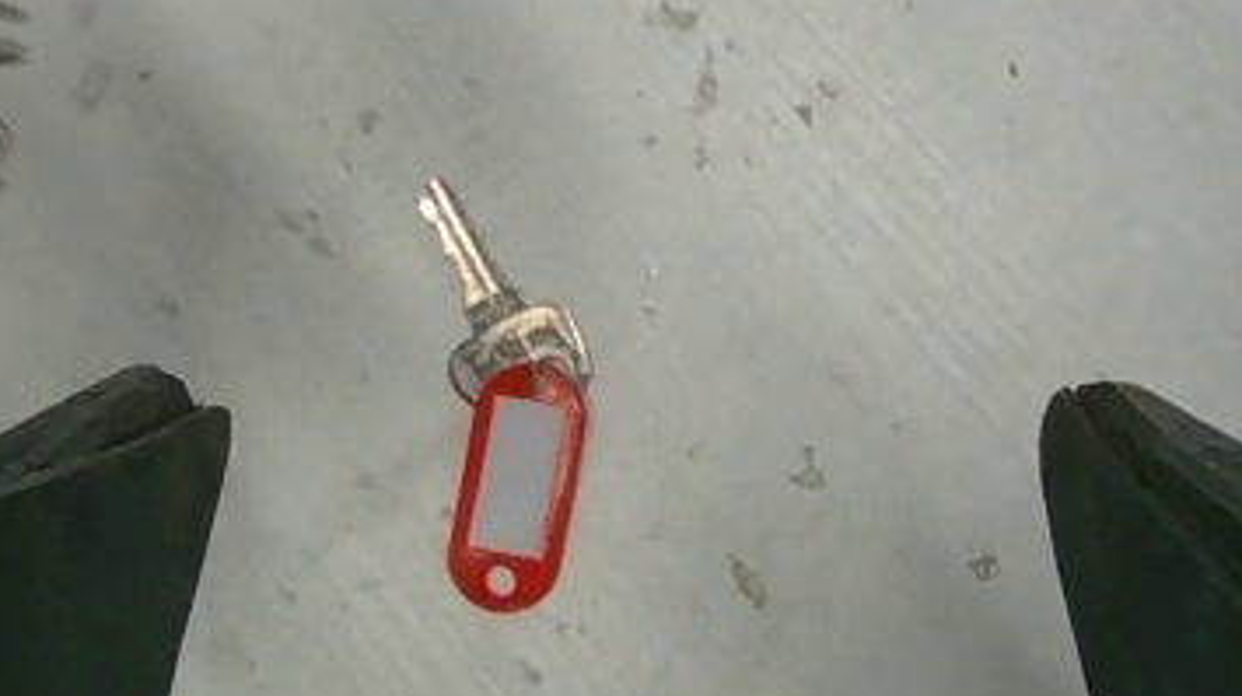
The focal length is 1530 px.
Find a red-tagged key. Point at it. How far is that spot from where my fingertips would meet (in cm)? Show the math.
Where the fingertips would meet: pixel (623, 397), depth ≈ 14.9 cm
Red-tagged key: pixel (526, 361), depth ≈ 30.6 cm
Ahead = object depth - fingertip depth = 30.6 - 14.9 = 15.7 cm
Right of the fingertips ≈ -2.3 cm
Down from the fingertips ≈ 1.2 cm
Total distance = √(ahead² + right² + down²) = √(15.7² + (-2.3)² + 1.2²) = 15.9 cm
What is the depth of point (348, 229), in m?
0.316
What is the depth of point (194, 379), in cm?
31.6
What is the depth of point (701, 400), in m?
0.300
